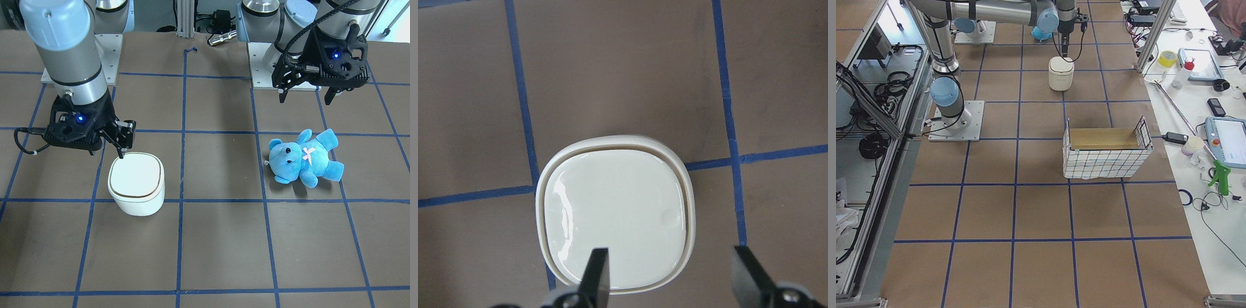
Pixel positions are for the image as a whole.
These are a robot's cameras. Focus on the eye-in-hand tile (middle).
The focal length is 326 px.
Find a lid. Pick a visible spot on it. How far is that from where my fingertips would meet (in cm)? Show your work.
Where the fingertips would meet: at (670, 266), depth ≈ 16.0 cm
Lid: at (615, 215), depth ≈ 26.6 cm
Forward = object depth - fingertip depth = 26.6 - 16.0 = 10.6 cm
Right of the fingertips ≈ -3.7 cm
Down from the fingertips ≈ -0.1 cm
Distance = sqrt(forward^2 + right^2 + down^2) = sqrt(10.6^2 + (-3.7)^2 + (-0.1)^2) = 11.2 cm
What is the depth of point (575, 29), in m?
0.385
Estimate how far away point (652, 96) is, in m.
0.391
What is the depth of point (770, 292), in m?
0.114
